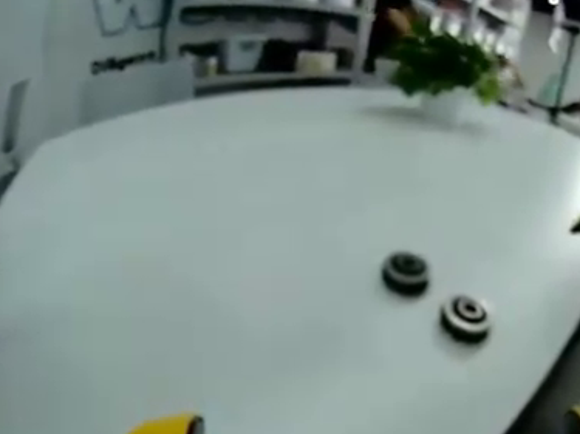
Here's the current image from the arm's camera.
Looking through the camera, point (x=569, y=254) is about 315 millimeters away.
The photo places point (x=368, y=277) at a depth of 287 millimeters.
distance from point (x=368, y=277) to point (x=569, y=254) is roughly 294 millimeters
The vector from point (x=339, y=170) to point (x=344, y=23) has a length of 2813 millimeters.
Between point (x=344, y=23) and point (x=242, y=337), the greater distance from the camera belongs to point (x=344, y=23).
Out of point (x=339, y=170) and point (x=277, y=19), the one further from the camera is point (x=277, y=19).
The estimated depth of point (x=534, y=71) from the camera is 3572 millimeters.
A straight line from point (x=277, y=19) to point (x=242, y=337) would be 2852 millimeters long.
